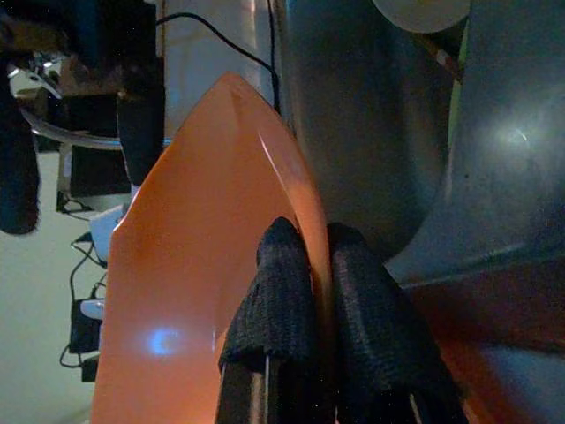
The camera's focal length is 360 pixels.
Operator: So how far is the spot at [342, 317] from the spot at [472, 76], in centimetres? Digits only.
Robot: 7.9
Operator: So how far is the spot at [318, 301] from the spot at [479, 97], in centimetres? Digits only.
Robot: 7.3
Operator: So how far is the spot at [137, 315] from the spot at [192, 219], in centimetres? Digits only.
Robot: 7.9
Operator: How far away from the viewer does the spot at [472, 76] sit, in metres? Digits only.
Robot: 0.099
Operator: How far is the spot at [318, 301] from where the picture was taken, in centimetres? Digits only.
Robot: 7.1
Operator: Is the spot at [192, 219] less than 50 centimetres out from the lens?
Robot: yes
